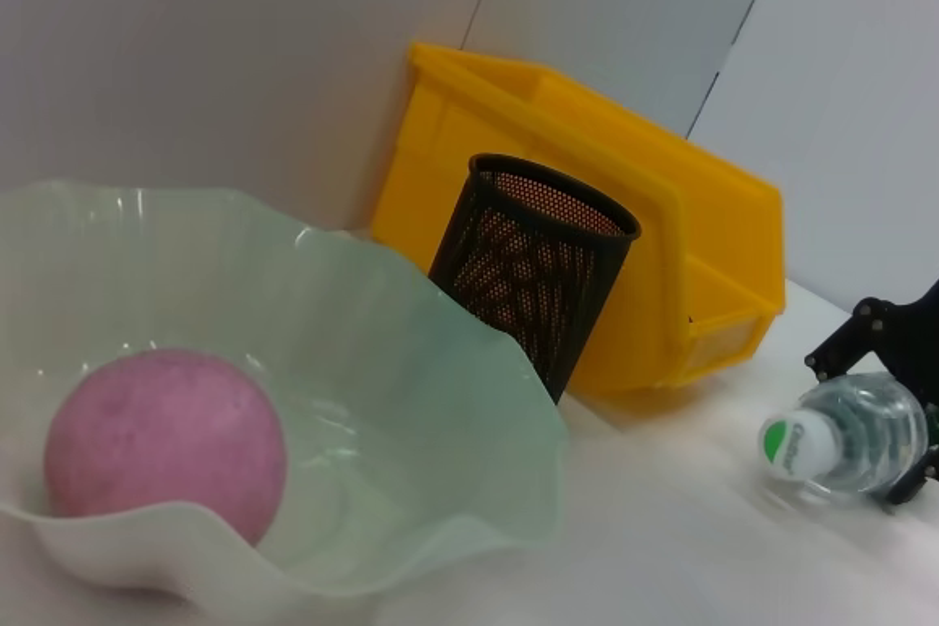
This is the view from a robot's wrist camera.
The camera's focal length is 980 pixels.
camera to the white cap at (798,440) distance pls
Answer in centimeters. 47
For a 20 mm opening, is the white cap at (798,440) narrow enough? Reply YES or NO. NO
